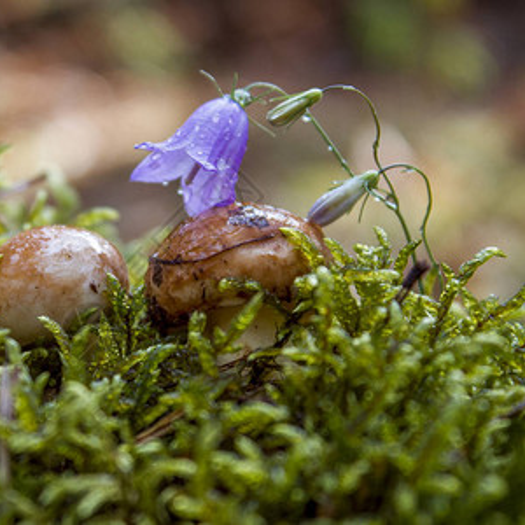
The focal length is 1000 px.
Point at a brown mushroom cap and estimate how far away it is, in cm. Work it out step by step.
Pixel: (224, 258)
Edges: (146, 287), (317, 226)
Span in the image = sqrt((317 - 146)^2 + (287 - 226)^2) = 182 px
Real span: about 3.1 cm
Depth = focal length * real span / span in the image = 1000 * 3.1 / 182 = 17.0 cm
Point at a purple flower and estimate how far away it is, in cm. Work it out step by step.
Pixel: (200, 156)
Edges: (167, 182), (244, 109)
Span in the image = sqrt((244 - 167)^2 + (182 - 109)^2) = 106 px
Real span: about 1.9 cm
Depth = focal length * real span / span in the image = 1000 * 1.9 / 106 = 17.9 cm
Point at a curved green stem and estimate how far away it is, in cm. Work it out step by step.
Pixel: (427, 209)
Edges: (410, 165), (440, 277)
Span in the image = sqrt((440 - 410)^2 + (277 - 165)^2) = 116 px
Real span: about 2.0 cm
Depth = focal length * real span / span in the image = 1000 * 2.0 / 116 = 17.2 cm
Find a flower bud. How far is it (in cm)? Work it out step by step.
Pixel: (342, 198)
Edges: (310, 221), (377, 172)
Span in the image = sqrt((377 - 310)^2 + (221 - 172)^2) = 83 px
Real span: about 1.4 cm
Depth = focal length * real span / span in the image = 1000 * 1.4 / 83 = 16.9 cm
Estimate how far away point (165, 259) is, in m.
0.171
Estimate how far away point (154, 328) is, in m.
0.177
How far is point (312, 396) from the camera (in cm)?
14.9
